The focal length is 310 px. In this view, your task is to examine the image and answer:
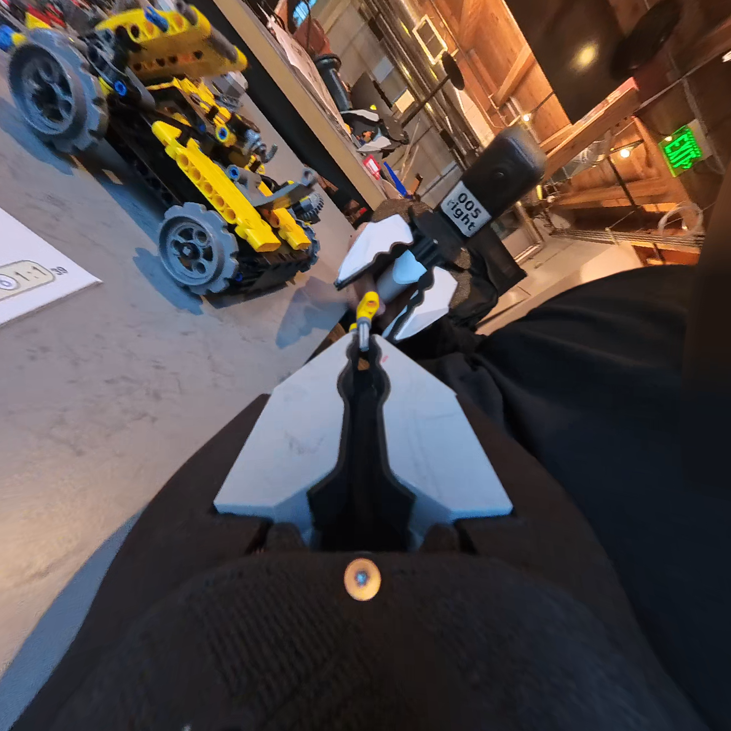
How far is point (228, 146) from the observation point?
17.3 centimetres

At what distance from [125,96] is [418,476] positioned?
212 mm

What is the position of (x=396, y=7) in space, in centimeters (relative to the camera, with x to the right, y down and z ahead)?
(47.9, -558.6, 479.0)

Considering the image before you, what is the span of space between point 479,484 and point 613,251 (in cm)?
574.0

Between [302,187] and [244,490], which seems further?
[302,187]

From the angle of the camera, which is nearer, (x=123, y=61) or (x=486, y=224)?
(x=123, y=61)

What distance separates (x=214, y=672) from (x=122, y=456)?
76 millimetres

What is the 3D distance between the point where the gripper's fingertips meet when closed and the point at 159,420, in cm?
9.1

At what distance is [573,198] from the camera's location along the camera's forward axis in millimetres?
4921

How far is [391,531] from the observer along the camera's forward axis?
0.525 ft

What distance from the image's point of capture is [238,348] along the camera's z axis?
159 mm

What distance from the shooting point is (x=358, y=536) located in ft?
0.49

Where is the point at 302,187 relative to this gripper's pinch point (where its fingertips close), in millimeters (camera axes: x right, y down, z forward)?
(-35, -86, 21)

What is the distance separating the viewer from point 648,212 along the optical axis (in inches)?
153.98

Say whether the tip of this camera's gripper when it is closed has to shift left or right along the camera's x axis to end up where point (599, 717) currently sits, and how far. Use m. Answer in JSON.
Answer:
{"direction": "right", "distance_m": 0.029}

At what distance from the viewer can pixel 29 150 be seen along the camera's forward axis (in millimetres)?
129

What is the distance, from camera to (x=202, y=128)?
19.4 cm

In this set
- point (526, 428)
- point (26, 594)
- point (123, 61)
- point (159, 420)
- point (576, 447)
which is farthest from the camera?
point (526, 428)

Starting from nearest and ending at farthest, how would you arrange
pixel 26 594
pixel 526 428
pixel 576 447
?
pixel 26 594 < pixel 576 447 < pixel 526 428

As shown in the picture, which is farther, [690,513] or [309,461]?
[690,513]

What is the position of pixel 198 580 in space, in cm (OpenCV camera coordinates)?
(-2.7, 3.5, 5.0)

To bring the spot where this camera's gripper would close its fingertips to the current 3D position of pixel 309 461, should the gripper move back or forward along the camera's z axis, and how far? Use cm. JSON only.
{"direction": "back", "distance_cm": 7.8}

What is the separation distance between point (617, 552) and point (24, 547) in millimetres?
222

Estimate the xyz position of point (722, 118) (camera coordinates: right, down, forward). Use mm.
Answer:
(3103, -2150, 2666)

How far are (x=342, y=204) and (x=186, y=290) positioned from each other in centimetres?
57.7

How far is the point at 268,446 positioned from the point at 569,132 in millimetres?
5464

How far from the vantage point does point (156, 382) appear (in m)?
0.12
